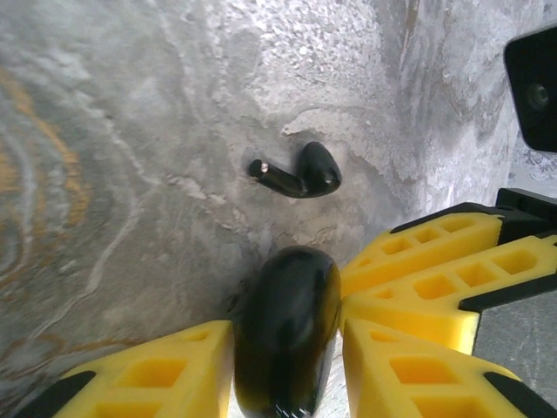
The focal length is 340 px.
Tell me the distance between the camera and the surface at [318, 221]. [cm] Approximately 12.4 cm
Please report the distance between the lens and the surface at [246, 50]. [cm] Approximately 8.4 cm
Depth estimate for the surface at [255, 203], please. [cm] Approximately 9.7 cm
